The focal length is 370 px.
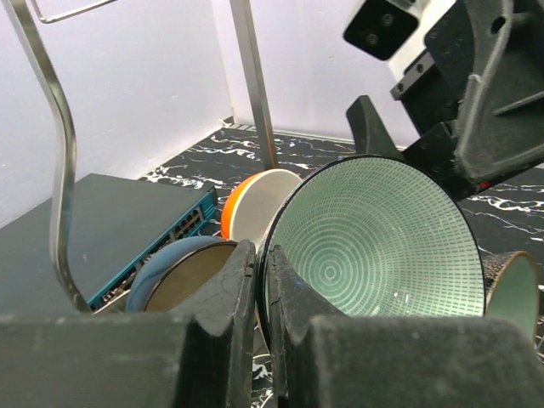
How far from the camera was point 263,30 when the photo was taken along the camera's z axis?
31.11 inches

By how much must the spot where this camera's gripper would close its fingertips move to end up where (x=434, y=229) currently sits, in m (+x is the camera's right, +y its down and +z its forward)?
(0.083, -0.007, 0.028)

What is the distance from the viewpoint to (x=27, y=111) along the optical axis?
592mm

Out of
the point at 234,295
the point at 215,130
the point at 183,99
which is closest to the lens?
the point at 234,295

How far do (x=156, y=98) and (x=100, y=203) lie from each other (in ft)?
0.97

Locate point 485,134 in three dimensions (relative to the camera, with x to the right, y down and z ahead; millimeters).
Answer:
(88, -28, 151)

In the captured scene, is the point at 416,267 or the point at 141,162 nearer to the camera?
the point at 416,267

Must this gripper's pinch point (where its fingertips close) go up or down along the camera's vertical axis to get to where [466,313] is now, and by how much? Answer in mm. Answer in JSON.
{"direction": "down", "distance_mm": 31}

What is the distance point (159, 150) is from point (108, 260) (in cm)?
40.0

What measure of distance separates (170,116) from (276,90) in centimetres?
25.0

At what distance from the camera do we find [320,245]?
17.5 centimetres

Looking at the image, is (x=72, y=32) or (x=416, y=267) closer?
(x=416, y=267)

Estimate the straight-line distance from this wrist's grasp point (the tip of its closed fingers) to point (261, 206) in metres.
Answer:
0.23

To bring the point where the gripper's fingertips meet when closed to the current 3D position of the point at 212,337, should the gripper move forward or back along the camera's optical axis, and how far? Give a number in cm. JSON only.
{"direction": "back", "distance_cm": 10.9}

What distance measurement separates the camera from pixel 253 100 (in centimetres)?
41.2

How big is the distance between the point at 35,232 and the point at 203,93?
49.3cm

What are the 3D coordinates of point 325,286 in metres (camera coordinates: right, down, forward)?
(0.025, 0.039, 0.176)

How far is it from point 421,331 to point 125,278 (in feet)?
1.53

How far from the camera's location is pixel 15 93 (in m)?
0.57

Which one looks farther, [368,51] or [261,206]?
[261,206]

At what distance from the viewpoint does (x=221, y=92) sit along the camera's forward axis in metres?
0.92

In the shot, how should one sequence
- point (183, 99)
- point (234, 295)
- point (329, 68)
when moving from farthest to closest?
1. point (183, 99)
2. point (329, 68)
3. point (234, 295)

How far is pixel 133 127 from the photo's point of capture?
0.75 metres

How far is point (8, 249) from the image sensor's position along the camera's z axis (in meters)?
0.52

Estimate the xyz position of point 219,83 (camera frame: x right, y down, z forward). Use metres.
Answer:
(-0.130, -0.298, 0.912)

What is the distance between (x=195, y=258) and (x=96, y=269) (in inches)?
9.77

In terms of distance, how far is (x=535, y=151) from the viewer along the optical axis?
15.0cm
